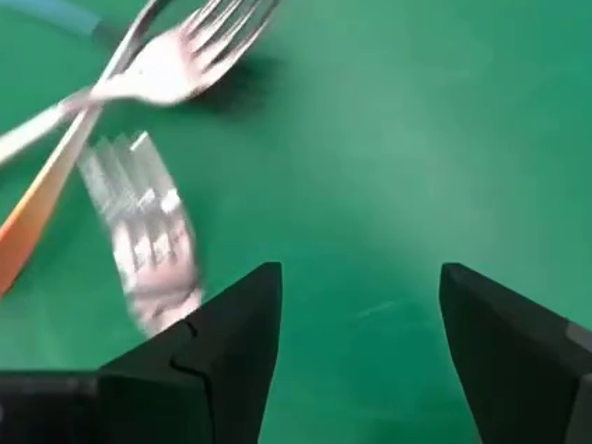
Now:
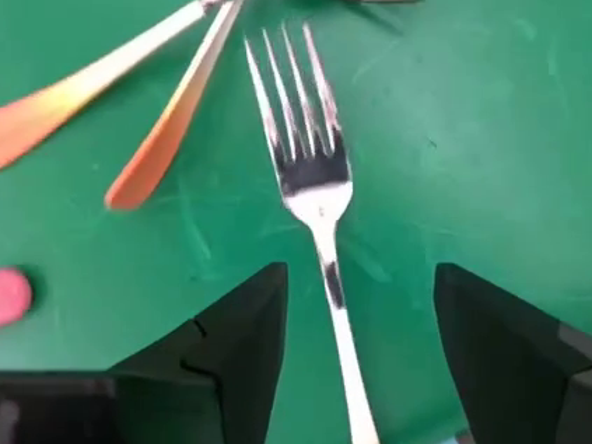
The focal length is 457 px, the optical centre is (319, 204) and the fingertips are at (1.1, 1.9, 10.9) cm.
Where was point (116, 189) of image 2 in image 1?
out of view
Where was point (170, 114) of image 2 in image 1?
[18, 214]
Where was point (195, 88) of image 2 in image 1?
[48, 191]
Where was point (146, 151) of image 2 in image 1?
out of view
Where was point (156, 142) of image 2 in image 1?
[0, 245]
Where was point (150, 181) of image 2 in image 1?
[0, 281]
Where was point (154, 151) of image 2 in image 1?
[0, 254]
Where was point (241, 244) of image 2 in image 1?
[91, 345]
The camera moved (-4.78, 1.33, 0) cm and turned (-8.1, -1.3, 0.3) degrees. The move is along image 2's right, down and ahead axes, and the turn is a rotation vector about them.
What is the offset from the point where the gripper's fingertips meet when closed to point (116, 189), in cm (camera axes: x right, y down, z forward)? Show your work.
Match in image 1: out of view, so can't triangulate
Depth by eye: about 15.4 cm
Right of the camera = (x - centre x) * depth / focal length = (116 - 319) * 15.4 / 457 = -6.8 cm
Down from the camera = (y - centre y) * depth / focal length = (189 - 204) * 15.4 / 457 = -0.5 cm
From the fingertips = (right, down, depth) - fingertips = (-6.8, -0.5, 15.4) - (1.1, 1.9, 10.9) = (-7.9, -2.4, 4.5) cm
Would closing now pinch that exact spot? no
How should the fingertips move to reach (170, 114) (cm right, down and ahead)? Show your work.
Match in image 1: (18, 214)
Lens distortion: small
Corrected for the turn = (18, 214) rotated by (8.1, 1.3, -0.3) degrees = (31, 151)
Parallax in x = 31 - 170 = -139 px
Pixels from centre = 31 - 319 = -288 px
Depth = (focal length * move right - pixels from centre * move ahead) / parallax = (457 * (-4.78) - (-288) * 0) / (-139) = (-2184.46 - 0) / (-139) = -2184.46 / (-139) = 15.7 cm
Right of the camera = (x - centre x) * depth / focal length = (170 - 319) * 15.7 / 457 = -5.1 cm
Down from the camera = (y - centre y) * depth / focal length = (114 - 204) * 15.7 / 457 = -3.1 cm
From the fingertips = (right, down, depth) - fingertips = (-5.1, -3.1, 15.7) - (1.1, 1.9, 10.9) = (-6.2, -5.0, 4.8) cm
Would closing now pinch that exact spot? no
